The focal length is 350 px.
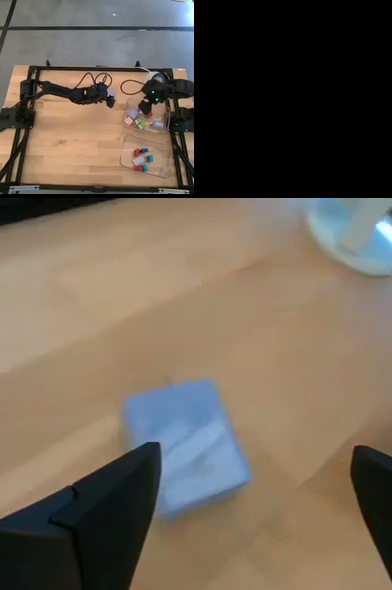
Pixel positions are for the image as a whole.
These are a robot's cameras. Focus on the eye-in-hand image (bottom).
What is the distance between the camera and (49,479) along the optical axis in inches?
6.43

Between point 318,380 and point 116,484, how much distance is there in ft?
0.595

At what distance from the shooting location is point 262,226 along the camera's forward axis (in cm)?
29.7

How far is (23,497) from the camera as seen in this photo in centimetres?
15.7

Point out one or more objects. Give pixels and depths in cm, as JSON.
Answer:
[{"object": "lavender-blue block", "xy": [187, 445], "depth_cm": 15.6}]

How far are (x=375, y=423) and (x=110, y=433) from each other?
163 millimetres

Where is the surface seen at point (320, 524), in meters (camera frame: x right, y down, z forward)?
(0.065, 0.068, 0.179)

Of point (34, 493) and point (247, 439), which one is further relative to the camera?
point (247, 439)

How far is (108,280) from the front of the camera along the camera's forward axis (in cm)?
22.9

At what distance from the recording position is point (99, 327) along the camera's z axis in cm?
21.0

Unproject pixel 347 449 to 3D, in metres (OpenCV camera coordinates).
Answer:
(0.092, 0.033, 0.205)

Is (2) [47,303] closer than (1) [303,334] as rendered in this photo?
Yes

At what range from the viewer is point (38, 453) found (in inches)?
6.62

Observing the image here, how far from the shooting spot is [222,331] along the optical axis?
0.229m

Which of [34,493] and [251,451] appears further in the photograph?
[251,451]

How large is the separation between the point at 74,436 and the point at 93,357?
4.7 centimetres

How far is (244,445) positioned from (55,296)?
141 millimetres

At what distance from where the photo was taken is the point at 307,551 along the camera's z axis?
0.170m
